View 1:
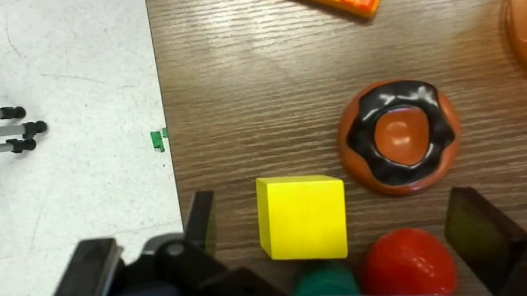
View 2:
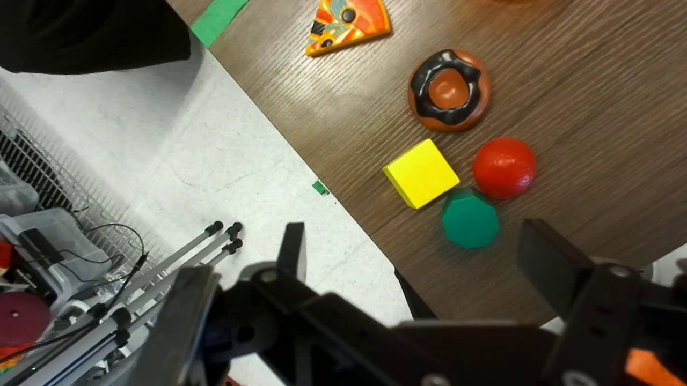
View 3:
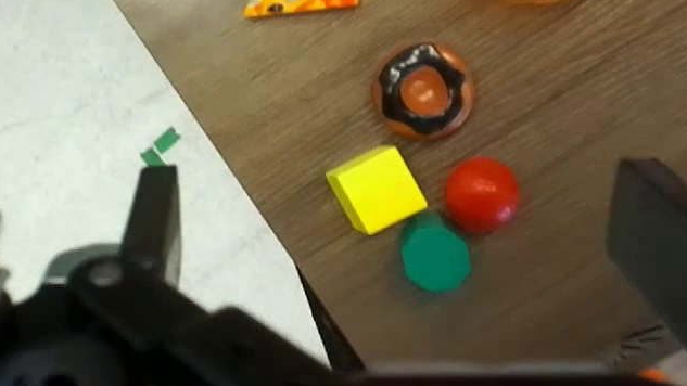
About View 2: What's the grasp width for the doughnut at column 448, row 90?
2.3 in
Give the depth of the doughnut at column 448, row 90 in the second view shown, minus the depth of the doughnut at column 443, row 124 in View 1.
3.0 in
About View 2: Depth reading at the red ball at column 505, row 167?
10.8 in
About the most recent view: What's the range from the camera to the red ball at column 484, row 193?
17.9 in
